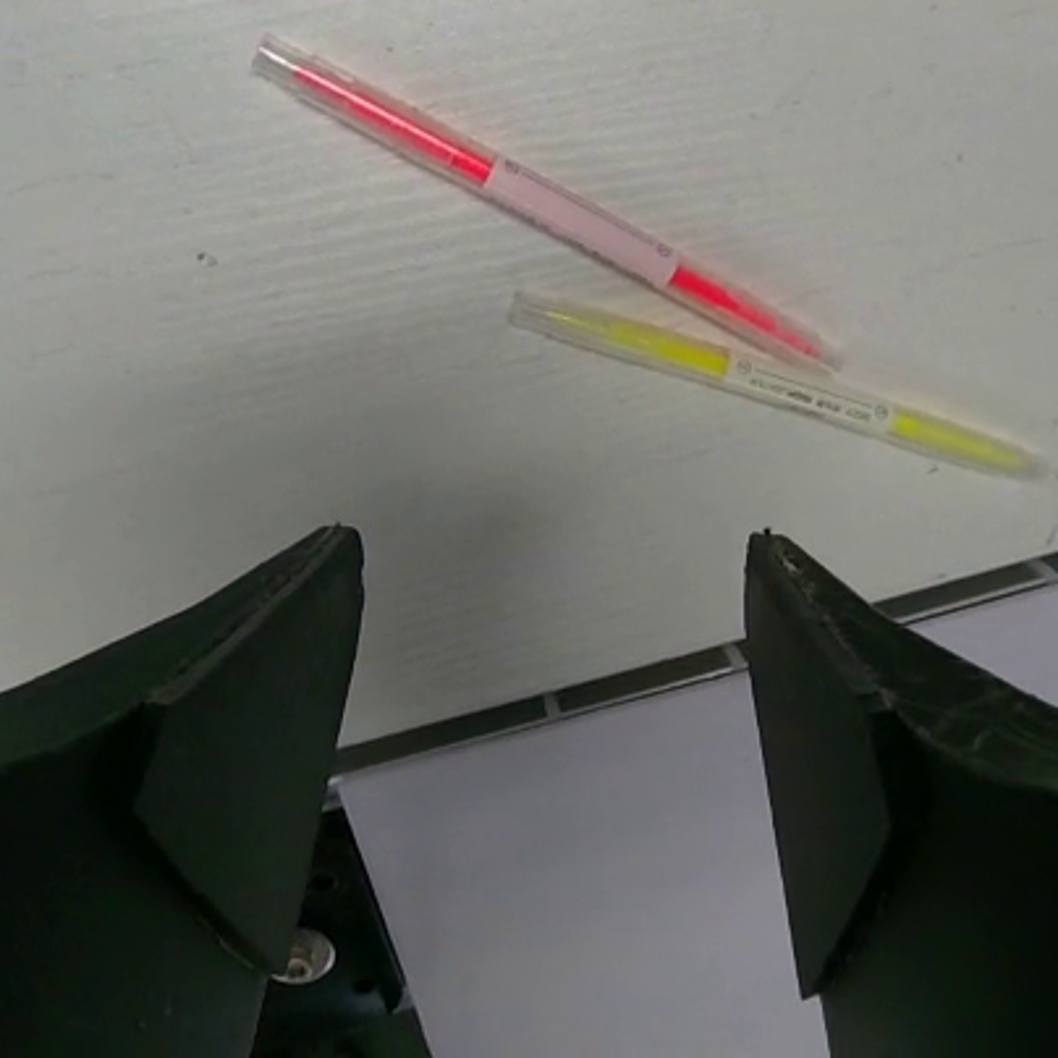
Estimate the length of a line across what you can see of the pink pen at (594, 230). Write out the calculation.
True size ≈ 15.3 cm
Edges: (257, 51), (835, 359)
Size in pixels = √((835 − 257)² + (359 − 51)²) = 655 px
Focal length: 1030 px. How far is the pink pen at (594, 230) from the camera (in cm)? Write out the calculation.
Depth = focal length × true size / size in pixels = 1030 × 15.3 / 655 = 24.1 cm
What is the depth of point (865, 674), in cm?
9.1
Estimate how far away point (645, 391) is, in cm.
25.8
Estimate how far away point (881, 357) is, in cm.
26.8
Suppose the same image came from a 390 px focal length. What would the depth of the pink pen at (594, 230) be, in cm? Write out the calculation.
Depth = focal length × true size / size in pixels = 390 × 15.3 / 655 = 9.1 cm
